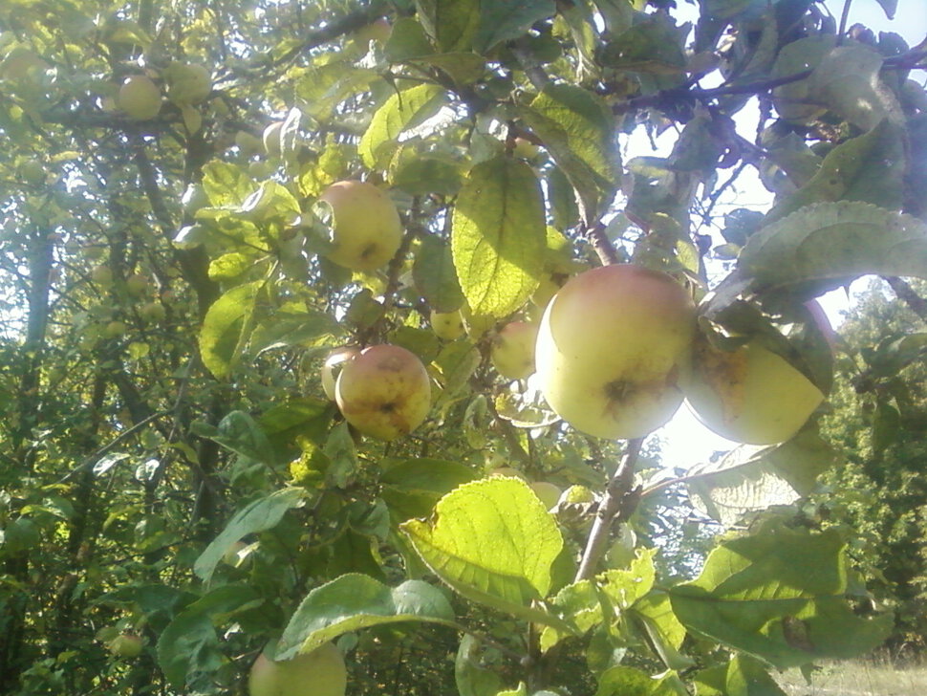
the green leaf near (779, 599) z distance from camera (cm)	38.7
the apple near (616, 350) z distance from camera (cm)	39.1
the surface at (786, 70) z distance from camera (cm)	50.0
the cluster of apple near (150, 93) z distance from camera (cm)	123.3
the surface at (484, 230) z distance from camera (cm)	41.3
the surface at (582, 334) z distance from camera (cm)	39.8
